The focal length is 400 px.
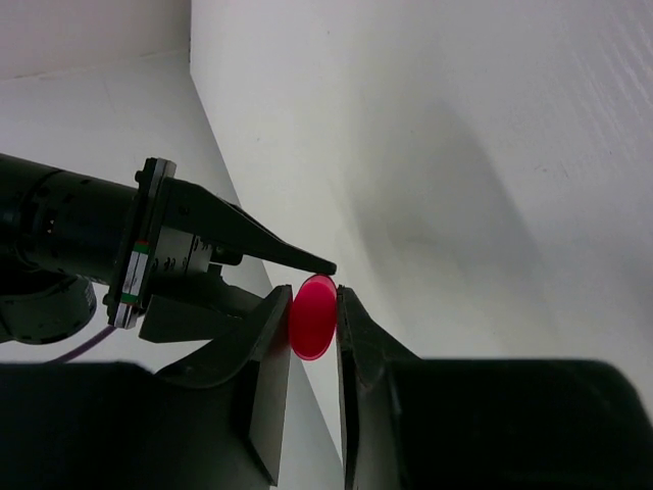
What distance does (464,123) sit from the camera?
22.2 cm

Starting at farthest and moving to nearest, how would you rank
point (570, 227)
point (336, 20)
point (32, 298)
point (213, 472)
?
point (336, 20) → point (32, 298) → point (570, 227) → point (213, 472)

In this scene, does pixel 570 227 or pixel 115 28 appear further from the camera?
pixel 115 28

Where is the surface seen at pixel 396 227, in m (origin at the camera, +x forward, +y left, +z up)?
(0.314, -0.052, 0.014)

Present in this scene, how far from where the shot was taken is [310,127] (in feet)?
1.286

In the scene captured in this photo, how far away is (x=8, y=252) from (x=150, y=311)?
0.315 ft

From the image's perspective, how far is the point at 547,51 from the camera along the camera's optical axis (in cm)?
17.0

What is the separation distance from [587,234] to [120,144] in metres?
0.798

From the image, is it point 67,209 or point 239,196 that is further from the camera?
point 239,196

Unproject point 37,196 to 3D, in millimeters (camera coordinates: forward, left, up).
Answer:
(199, 147, 25)

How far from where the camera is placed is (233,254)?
311 millimetres

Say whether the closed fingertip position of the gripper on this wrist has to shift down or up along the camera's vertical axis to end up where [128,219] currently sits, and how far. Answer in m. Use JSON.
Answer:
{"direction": "up", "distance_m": 0.030}

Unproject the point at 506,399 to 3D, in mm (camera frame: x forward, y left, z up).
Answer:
(32, -14, -12)

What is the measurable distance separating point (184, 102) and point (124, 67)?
0.131 meters

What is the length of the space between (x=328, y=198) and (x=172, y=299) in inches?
9.71

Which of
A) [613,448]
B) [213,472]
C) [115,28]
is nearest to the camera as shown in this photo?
[613,448]

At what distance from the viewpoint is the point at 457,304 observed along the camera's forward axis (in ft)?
0.904

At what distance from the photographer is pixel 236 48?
20.05 inches

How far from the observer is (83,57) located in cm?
75.4

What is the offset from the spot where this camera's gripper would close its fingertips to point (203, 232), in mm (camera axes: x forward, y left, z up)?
(29, 50, 24)

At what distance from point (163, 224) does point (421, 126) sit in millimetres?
166

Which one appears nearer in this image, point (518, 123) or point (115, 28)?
point (518, 123)

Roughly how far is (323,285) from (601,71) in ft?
0.447

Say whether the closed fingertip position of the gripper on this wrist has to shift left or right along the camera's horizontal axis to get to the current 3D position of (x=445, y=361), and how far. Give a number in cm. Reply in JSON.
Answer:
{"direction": "right", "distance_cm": 1.7}

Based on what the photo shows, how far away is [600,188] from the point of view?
0.552 feet

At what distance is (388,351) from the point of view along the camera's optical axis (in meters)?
0.084

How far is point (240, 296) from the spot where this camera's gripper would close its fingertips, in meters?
0.064
